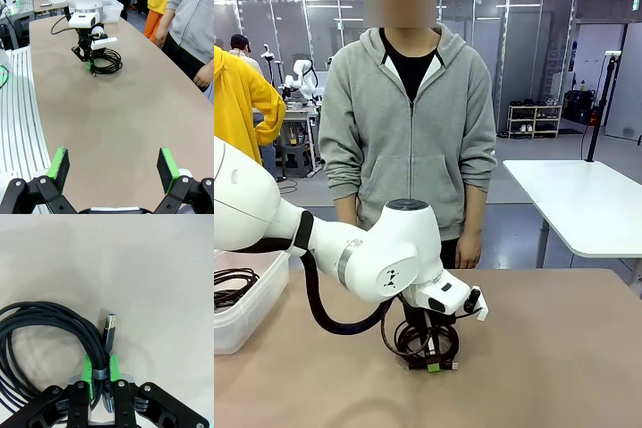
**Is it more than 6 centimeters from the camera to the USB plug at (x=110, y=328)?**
yes

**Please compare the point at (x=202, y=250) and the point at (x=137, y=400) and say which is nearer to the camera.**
the point at (x=137, y=400)

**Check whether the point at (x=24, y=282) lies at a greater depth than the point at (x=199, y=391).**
no

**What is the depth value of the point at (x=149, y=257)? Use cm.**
13.8 centimeters

